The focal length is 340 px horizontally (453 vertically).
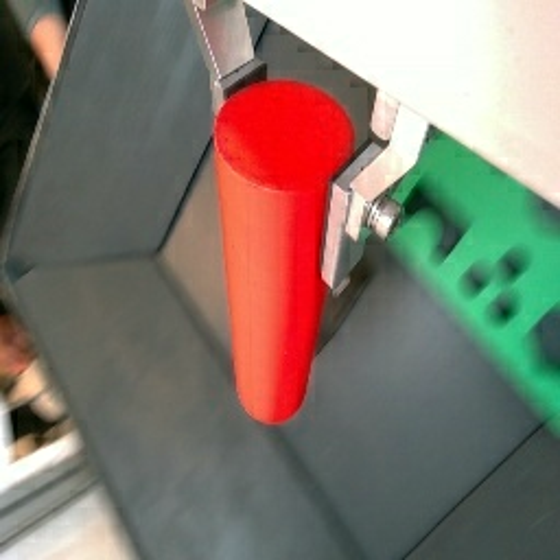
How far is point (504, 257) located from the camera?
1.076 ft

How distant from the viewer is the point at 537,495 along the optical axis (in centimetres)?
33.2

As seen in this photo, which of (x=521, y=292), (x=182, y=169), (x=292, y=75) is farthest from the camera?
(x=182, y=169)

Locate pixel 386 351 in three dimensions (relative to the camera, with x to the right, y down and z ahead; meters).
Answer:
(0.140, 0.067, 0.425)

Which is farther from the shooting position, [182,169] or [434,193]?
[182,169]

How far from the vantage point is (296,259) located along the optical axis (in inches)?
5.06

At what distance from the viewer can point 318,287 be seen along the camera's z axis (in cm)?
14.5

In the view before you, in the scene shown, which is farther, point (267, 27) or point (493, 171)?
point (267, 27)

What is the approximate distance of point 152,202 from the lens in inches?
21.69

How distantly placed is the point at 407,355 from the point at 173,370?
1.090 ft

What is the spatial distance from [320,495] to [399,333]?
0.669ft

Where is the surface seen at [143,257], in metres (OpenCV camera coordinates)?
(-0.226, -0.030, 0.591)

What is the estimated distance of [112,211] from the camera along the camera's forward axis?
0.548 m

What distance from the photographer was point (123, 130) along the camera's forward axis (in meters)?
0.503

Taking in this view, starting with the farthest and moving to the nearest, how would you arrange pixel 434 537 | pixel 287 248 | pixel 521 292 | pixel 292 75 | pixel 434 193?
1. pixel 292 75
2. pixel 434 537
3. pixel 434 193
4. pixel 521 292
5. pixel 287 248

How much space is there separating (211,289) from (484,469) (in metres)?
0.402

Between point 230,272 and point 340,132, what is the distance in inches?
2.46

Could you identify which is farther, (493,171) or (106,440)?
(106,440)

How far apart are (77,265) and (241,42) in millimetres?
551

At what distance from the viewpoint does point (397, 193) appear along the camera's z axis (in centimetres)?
36.5

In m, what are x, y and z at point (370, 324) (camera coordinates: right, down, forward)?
(0.123, 0.043, 0.433)

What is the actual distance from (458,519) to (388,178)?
1.316 ft

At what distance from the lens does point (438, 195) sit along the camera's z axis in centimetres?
35.1
